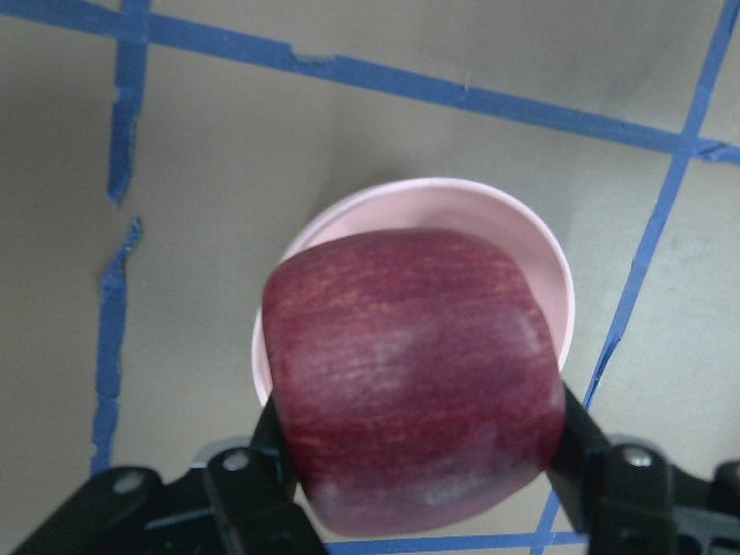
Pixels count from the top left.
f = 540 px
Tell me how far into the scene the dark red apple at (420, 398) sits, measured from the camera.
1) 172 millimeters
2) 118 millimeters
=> 2)
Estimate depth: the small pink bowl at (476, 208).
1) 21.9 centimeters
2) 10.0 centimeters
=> 1)
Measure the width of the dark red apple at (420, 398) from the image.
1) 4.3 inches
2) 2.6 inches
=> 2)
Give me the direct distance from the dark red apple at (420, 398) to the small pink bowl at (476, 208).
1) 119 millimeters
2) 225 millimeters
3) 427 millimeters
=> 1)
